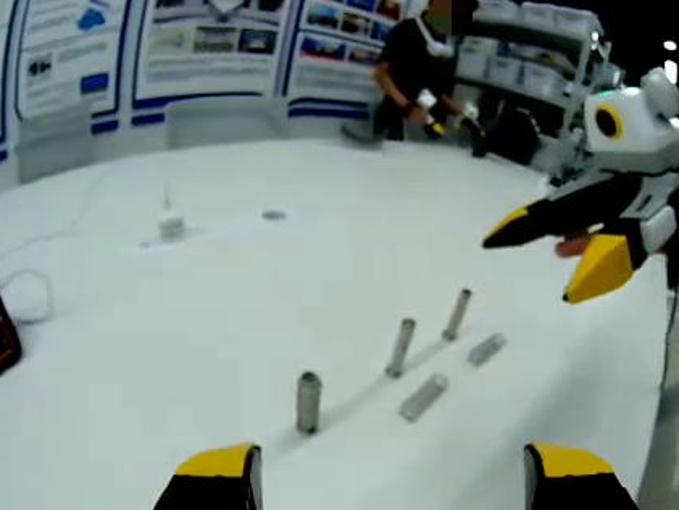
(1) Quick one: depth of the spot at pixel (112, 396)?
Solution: The scene depth at the spot at pixel (112, 396) is 8.5 in.
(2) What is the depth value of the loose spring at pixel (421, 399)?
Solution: The estimated depth of the loose spring at pixel (421, 399) from the camera is 9.8 in.
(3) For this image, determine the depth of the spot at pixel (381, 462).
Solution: Measured from the camera, the spot at pixel (381, 462) is 8.1 in away.
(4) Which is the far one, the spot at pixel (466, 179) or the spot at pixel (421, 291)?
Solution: Depth comparison of the spot at pixel (466, 179) and the spot at pixel (421, 291): the farther is the spot at pixel (466, 179).
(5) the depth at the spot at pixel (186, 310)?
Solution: Looking through the camera, the spot at pixel (186, 310) is about 12.7 in away.
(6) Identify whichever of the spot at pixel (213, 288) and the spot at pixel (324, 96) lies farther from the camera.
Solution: Between the spot at pixel (213, 288) and the spot at pixel (324, 96), the object deeper in the scene is the spot at pixel (324, 96).
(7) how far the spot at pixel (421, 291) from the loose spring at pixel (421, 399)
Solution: The vector from the spot at pixel (421, 291) to the loose spring at pixel (421, 399) has a length of 6.9 in.
